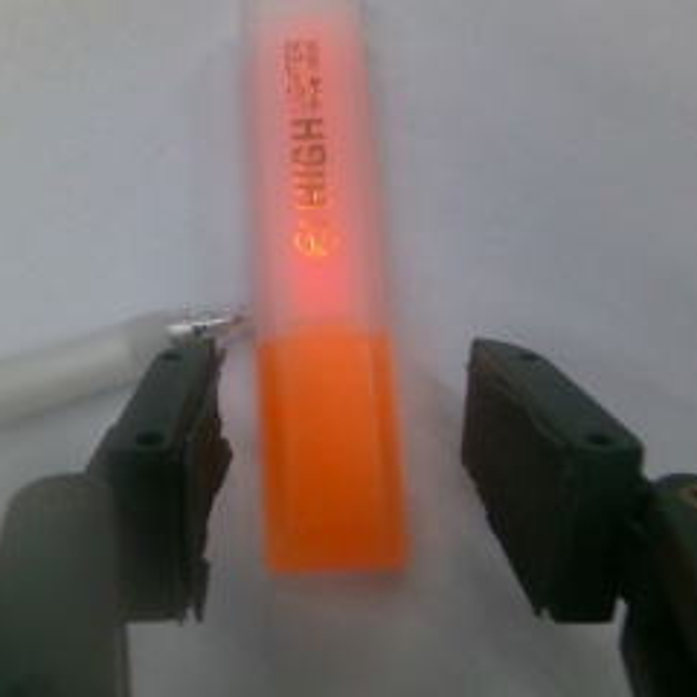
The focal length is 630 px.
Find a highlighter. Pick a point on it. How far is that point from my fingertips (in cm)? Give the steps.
Where the fingertips would meet: at (335, 396), depth ≈ 11.2 cm
Highlighter: at (326, 361), depth ≈ 11.0 cm
Ahead = object depth − fingertip depth = 11.0 − 11.2 = -0.2 cm
Right of the fingertips ≈ -0.2 cm
Down from the fingertips ≈ -0.6 cm
Distance = √(ahead² + right² + down²) = √((-0.2)² + (-0.2)² + (-0.6)²) = 0.7 cm
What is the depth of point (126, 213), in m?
0.135
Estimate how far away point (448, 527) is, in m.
0.115
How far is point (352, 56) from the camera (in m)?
0.124
